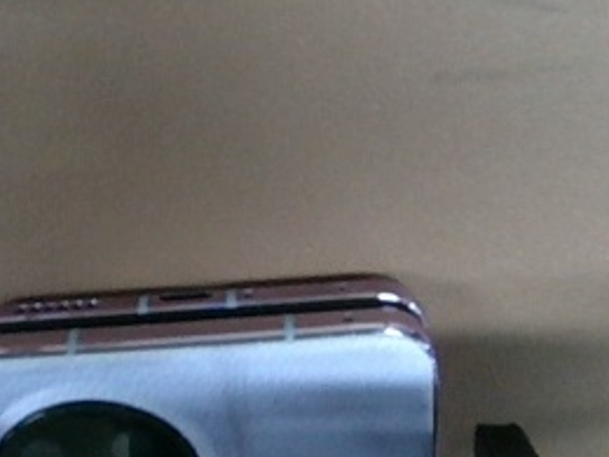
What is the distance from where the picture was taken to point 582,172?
0.448ft

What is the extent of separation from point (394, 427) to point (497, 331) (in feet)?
0.08

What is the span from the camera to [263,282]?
141 millimetres

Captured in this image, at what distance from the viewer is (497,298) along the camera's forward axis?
0.15 meters

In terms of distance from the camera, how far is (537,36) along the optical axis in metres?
0.13

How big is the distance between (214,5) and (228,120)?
0.02m

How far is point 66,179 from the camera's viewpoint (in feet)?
0.43

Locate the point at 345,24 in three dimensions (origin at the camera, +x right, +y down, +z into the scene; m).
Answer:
(0.006, -0.028, 0.124)

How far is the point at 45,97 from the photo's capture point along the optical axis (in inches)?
4.93

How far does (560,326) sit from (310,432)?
44 mm

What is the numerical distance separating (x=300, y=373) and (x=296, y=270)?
1.6 centimetres

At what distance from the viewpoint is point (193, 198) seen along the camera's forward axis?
13.4cm

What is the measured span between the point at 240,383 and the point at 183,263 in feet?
0.07

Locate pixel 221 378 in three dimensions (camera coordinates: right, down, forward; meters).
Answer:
(-0.012, 0.021, 0.133)

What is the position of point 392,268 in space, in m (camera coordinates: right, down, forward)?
(0.013, 0.006, 0.142)

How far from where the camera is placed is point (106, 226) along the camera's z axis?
0.14m

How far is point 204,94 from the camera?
12.7 cm
